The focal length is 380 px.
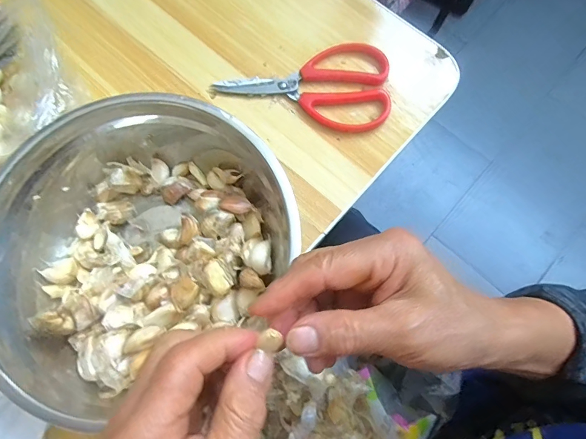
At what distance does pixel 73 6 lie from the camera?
0.438m

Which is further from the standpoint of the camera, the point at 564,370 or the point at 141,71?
the point at 141,71

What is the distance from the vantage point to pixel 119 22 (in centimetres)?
43.4

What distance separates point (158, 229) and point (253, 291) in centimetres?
12.0

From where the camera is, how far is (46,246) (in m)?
0.348

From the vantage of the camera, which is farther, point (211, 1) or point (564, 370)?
point (211, 1)

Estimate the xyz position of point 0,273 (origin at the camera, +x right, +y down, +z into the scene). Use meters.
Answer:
(-0.235, 0.044, 0.310)

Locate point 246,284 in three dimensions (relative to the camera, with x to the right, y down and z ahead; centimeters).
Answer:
(-3.9, 5.4, 32.0)

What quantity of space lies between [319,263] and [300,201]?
166mm

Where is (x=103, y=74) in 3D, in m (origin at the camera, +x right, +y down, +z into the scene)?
(-0.207, -0.158, 0.411)

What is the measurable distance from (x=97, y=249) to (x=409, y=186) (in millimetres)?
964

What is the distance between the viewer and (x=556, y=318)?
0.250 m

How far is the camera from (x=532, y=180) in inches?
44.11

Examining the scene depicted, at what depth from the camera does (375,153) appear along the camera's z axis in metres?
0.385

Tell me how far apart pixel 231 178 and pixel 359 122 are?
0.481 feet

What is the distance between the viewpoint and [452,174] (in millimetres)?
1140

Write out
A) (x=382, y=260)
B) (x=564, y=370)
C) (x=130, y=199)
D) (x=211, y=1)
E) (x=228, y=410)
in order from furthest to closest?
(x=211, y=1), (x=130, y=199), (x=564, y=370), (x=382, y=260), (x=228, y=410)

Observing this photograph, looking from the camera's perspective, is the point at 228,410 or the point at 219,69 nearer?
the point at 228,410

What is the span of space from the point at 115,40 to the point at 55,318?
0.305 m

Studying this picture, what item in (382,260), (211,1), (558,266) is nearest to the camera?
(382,260)

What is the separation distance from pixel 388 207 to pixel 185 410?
101.3 cm

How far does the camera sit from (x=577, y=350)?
0.820 ft

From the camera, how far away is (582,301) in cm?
26.5
